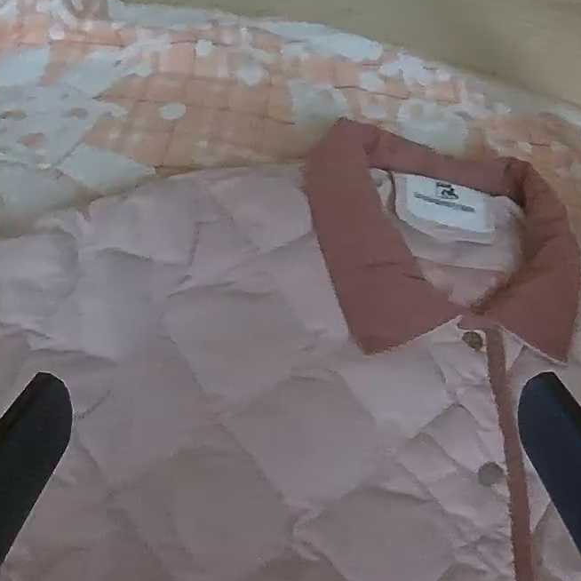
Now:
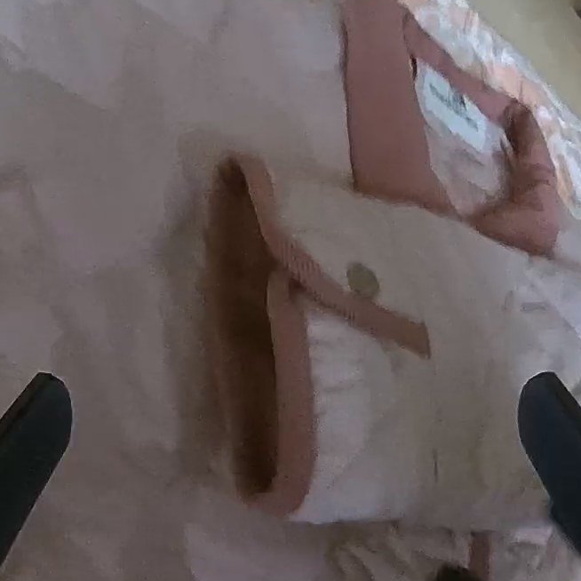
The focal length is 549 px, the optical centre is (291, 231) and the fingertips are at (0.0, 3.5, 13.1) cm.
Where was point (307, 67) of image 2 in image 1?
[282, 241]
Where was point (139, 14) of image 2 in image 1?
[123, 262]
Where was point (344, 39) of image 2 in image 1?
[309, 200]
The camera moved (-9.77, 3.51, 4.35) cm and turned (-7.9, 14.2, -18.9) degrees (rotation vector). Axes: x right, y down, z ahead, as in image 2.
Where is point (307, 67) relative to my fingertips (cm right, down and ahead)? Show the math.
Same point in image 1: (282, 241)
Lens distortion: small
Without the rotation = (282, 241) rotated by (7.9, -14.2, 18.9) degrees = (154, 138)
Disparity in x = 154 - 307 = -153 px
Pixels from centre = 154 - 291 = -137 px
Depth = (focal length · move right - pixels from centre · move ahead) / disparity = (549 · (-9.77) - (-137) · 4.35) / (-153) = (-5363.73 - (-595.95)) / (-153) = -4767.78 / (-153) = 31.2 cm
Right of the camera ≈ 1.0 cm
Down from the camera ≈ -9.6 cm
From the fingertips = (right, down, depth) - fingertips = (1.0, -9.6, 31.2) - (0.0, 3.5, 13.1) = (1.0, -13.1, 18.1) cm
Between the fingers? no
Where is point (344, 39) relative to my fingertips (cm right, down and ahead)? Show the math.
Same point in image 1: (309, 200)
Lens distortion: small
Without the rotation = (309, 200) rotated by (7.9, -14.2, 18.9) degrees = (195, 108)
Disparity in x = 195 - 344 = -149 px
Pixels from centre = 195 - 291 = -96 px
Depth = (focal length · move right - pixels from centre · move ahead) / disparity = (549 · (-9.77) - (-96) · 4.35) / (-149) = (-5363.73 - (-417.6)) / (-149) = -4946.13 / (-149) = 33.2 cm
Right of the camera ≈ 3.3 cm
Down from the camera ≈ -12.1 cm
From the fingertips = (right, down, depth) - fingertips = (3.3, -12.1, 33.2) - (0.0, 3.5, 13.1) = (3.3, -15.6, 20.1) cm
Between the fingers? no
